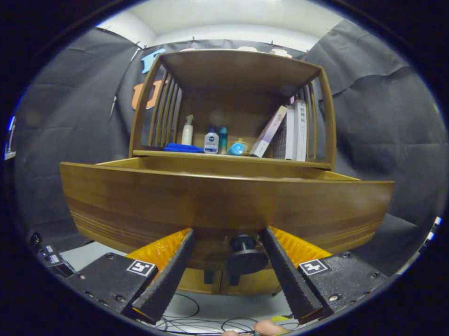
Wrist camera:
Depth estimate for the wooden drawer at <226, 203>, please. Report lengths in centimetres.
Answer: 12.8 centimetres
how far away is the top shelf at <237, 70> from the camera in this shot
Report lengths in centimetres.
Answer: 44.3 centimetres
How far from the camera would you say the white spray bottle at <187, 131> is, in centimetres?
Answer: 65.1 centimetres
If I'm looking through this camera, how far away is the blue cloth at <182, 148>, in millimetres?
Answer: 544 millimetres
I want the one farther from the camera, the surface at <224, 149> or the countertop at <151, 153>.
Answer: The surface at <224, 149>
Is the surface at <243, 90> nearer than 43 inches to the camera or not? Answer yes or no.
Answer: Yes
